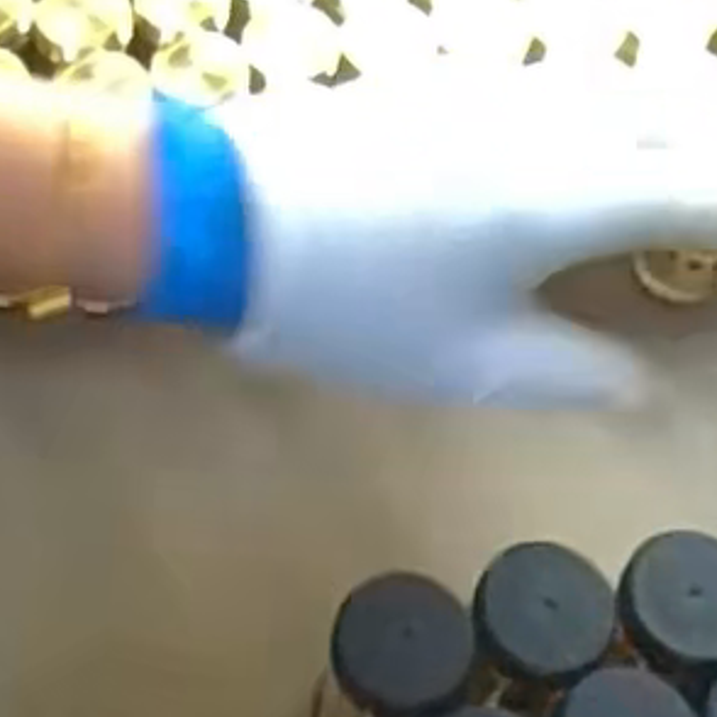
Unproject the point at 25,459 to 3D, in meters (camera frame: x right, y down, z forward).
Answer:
(-0.105, 0.032, 0.473)

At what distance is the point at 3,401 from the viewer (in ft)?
1.562

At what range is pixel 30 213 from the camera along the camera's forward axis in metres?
0.359

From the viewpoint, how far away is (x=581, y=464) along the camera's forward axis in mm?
480

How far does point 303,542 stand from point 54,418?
0.089m

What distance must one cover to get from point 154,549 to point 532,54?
199mm

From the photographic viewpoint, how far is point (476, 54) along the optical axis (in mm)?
485

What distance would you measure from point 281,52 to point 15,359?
5.18 inches

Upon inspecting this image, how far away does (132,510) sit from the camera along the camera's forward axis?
0.472 meters

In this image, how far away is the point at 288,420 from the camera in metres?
0.482

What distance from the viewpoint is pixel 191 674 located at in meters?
0.452

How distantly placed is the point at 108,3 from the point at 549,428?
7.85 inches

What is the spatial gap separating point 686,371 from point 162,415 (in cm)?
17.0

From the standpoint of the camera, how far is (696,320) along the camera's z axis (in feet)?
1.676

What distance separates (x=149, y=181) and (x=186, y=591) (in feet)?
0.503

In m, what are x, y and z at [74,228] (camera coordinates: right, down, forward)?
(-0.070, -0.032, 0.361)

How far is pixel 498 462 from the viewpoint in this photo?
48.1 cm

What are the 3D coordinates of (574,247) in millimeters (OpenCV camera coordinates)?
(54, -28, 376)

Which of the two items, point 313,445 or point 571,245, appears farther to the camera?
point 313,445
